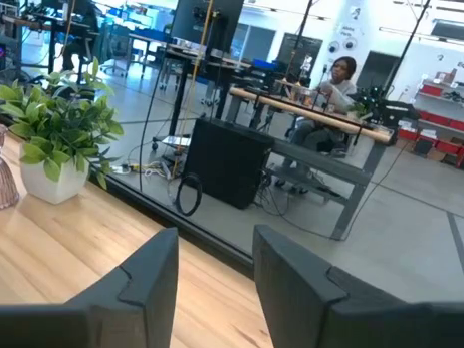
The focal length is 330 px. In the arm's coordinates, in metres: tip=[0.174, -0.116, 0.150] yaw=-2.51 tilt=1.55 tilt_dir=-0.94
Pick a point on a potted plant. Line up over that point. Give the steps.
Potted plant: pixel (64, 125)
Spot straight below the gripper: below the image
Error right in the image ≈ -0.147 m
Error up in the image ≈ 0.287 m
Image right, in the arm's axes = (cos(yaw), sin(yaw)) = (cos(-2.51), sin(-2.51)) = (-0.807, -0.590)
Image up, in the arm's axes = (-sin(yaw), cos(yaw)) = (0.590, -0.807)
Move = error right · image right + error up · image up = -0.147 · (-0.807, -0.590) + 0.287 · (0.590, -0.807) = (0.288, -0.145) m
Target = tip + move = (0.174, -0.116) + (0.288, -0.145) = (0.462, -0.261) m
Distance to move = √(0.288² + (-0.145)²) = 0.322 m
Lined up before moving (within 0.02 m)? 0.322 ≥ 0.02, so no
